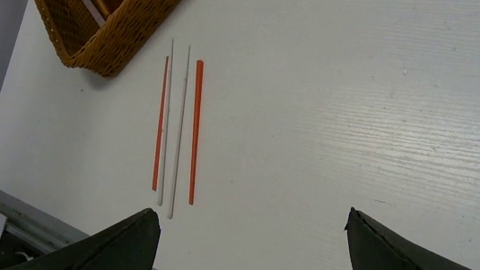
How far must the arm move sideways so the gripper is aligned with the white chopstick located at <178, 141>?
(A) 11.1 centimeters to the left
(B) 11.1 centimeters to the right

A

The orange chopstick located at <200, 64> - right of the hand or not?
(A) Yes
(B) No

B

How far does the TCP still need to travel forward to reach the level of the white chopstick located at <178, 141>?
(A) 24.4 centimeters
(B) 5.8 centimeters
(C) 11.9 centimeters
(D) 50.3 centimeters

A

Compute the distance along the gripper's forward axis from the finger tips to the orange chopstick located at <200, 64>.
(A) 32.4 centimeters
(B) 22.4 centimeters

A

